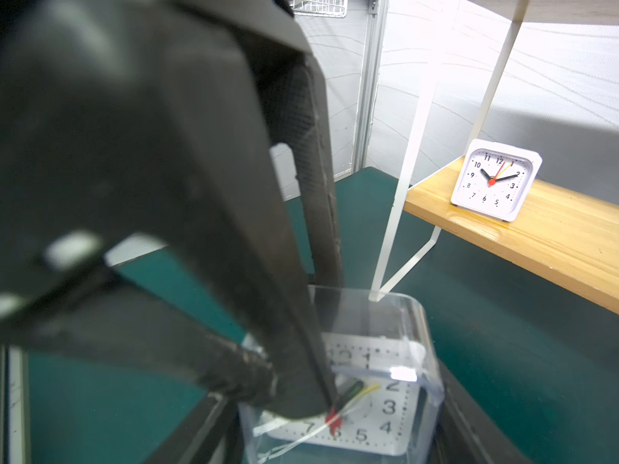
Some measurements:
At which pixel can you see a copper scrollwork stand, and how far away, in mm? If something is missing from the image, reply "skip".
skip
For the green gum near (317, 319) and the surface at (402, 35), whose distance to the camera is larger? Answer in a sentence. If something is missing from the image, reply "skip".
skip
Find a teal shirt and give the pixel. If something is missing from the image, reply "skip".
skip
